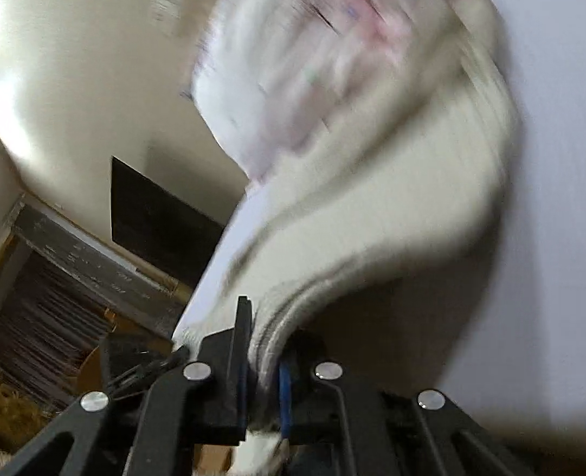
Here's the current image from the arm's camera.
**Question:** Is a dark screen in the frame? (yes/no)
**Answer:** Yes

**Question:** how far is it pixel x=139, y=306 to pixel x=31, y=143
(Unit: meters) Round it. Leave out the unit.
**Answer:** 2.0

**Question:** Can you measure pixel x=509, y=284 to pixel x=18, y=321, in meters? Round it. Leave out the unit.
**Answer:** 4.8

